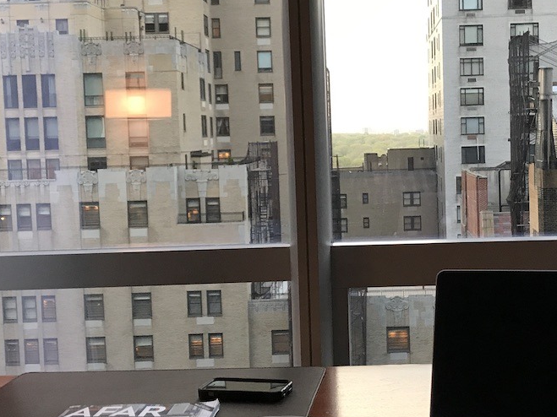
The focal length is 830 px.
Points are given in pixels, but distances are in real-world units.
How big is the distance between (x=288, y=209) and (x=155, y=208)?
0.38 m

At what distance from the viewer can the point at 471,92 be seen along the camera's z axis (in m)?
2.21

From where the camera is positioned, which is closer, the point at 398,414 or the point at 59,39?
the point at 398,414

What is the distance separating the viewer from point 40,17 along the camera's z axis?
2361 mm

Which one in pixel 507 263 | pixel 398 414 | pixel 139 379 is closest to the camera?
pixel 398 414

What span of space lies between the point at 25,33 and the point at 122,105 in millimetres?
329

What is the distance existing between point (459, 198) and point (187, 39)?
873mm

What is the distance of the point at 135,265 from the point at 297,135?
58 centimetres

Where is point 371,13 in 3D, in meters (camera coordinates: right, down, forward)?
(0.25, -0.53, 2.24)

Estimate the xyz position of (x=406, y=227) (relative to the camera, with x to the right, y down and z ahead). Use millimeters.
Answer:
(352, 53, 2255)

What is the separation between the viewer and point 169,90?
2344 millimetres

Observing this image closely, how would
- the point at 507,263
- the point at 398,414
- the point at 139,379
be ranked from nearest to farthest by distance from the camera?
the point at 398,414 → the point at 139,379 → the point at 507,263

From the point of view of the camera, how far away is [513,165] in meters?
2.20

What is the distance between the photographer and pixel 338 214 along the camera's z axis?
2.27m

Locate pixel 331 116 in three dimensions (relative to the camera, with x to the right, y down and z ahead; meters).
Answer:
(0.15, -0.25, 2.26)

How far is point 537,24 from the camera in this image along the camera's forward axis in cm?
217

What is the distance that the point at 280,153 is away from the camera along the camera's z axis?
7.60 ft

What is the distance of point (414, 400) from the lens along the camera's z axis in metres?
1.35

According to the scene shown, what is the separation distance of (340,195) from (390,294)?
1.00 feet

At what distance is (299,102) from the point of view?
7.13ft

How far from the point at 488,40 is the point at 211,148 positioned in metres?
0.82

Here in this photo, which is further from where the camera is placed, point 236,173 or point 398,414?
point 236,173

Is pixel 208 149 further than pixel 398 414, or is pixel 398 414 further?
pixel 208 149
